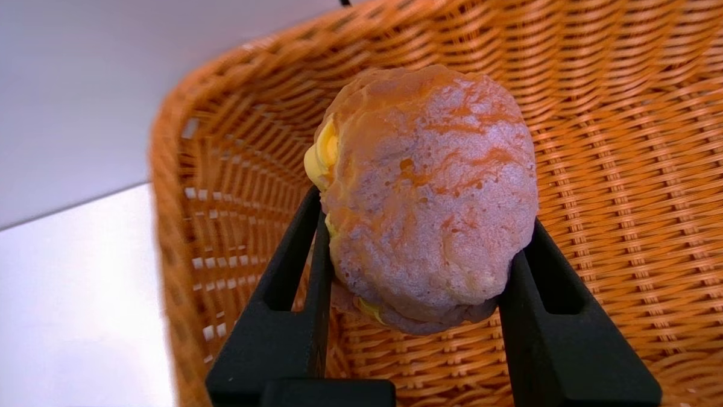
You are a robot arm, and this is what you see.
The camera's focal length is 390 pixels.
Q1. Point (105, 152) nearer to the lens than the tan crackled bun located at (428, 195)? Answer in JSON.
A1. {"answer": false}

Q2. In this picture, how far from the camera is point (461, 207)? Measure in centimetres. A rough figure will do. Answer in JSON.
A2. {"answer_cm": 9}

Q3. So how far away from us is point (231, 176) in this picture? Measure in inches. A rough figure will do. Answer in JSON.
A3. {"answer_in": 7}

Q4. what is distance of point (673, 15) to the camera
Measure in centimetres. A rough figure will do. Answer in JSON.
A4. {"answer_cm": 15}

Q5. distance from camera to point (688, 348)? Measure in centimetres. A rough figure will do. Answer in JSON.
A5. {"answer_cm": 16}

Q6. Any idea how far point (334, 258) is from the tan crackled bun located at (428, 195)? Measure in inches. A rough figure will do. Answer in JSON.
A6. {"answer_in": 1}

